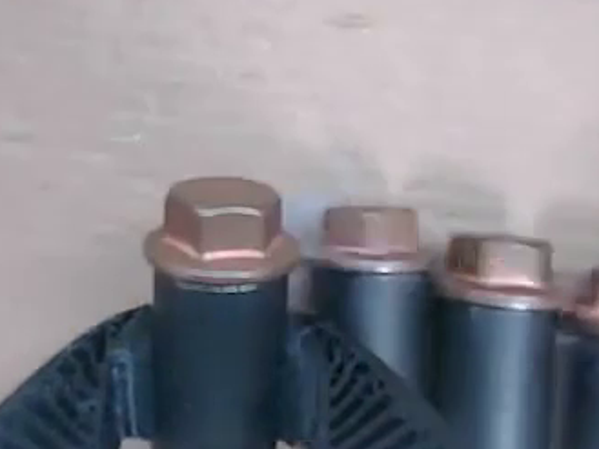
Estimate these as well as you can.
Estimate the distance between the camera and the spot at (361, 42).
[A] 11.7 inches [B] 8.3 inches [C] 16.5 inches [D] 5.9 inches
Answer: [D] 5.9 inches
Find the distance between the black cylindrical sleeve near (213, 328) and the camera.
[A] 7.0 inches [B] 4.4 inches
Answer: [B] 4.4 inches
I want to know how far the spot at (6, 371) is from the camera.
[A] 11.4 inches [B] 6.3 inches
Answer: [B] 6.3 inches
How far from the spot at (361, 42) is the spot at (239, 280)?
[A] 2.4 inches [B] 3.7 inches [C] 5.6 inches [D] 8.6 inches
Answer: [A] 2.4 inches
